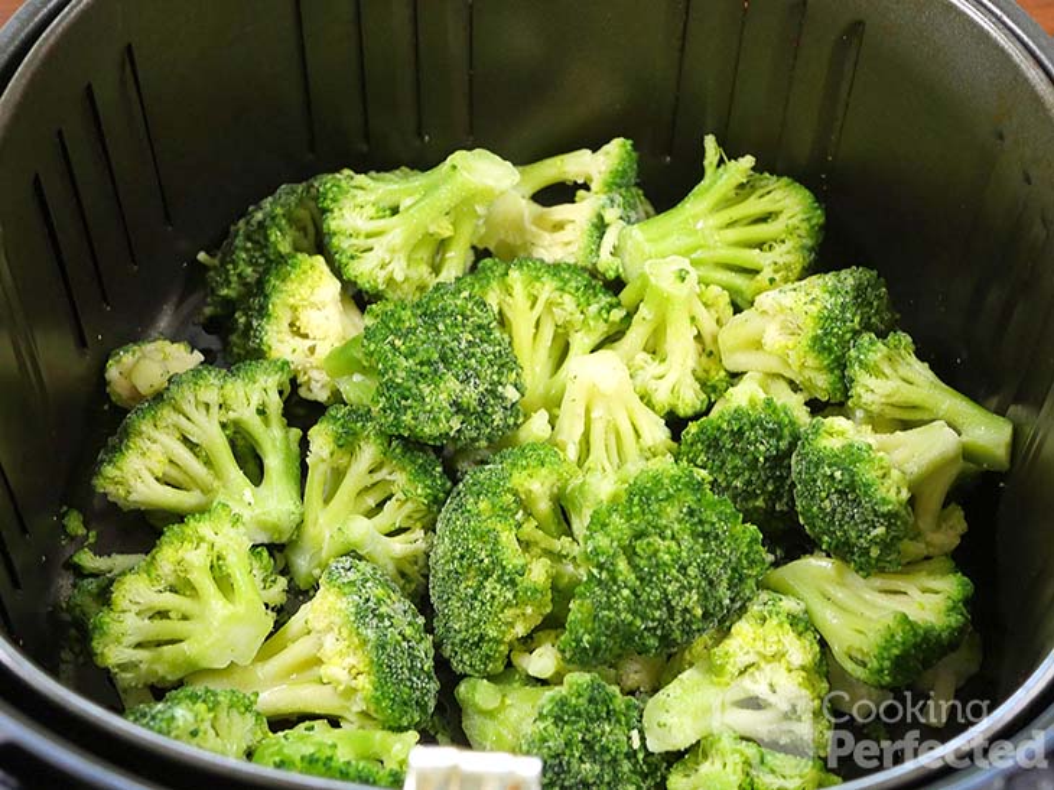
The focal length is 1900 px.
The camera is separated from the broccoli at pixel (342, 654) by 41.8 cm.
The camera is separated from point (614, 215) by 49.3 cm.
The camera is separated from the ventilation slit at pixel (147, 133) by 47.9 cm.
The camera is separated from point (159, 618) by 42.9 cm.
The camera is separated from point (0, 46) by 42.7 cm.
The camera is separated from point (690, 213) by 49.1 cm.
